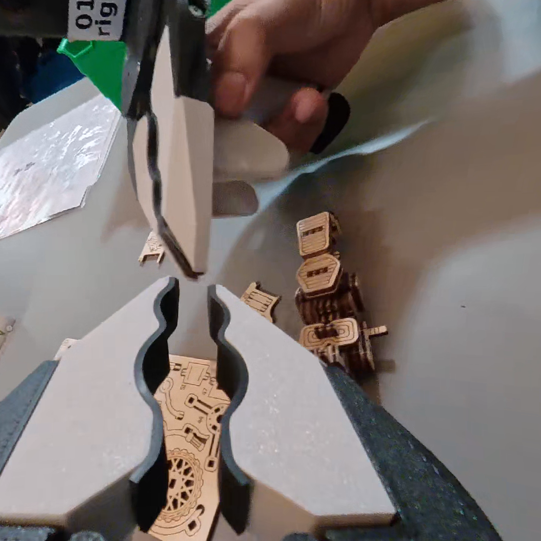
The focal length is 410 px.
Which of the spot at [502, 321] and the spot at [402, 20] is the camera farther from? spot at [402, 20]
Need the camera-distance difference: the spot at [162, 116] minus the spot at [405, 488]. I need it in cm. Digits only. 10.3
which of the spot at [464, 210] and the spot at [34, 60] does the camera see from farther away spot at [34, 60]
From where this photo was taken, how far away is the spot at [167, 235]? I need it in cm. Digits only. 16.1
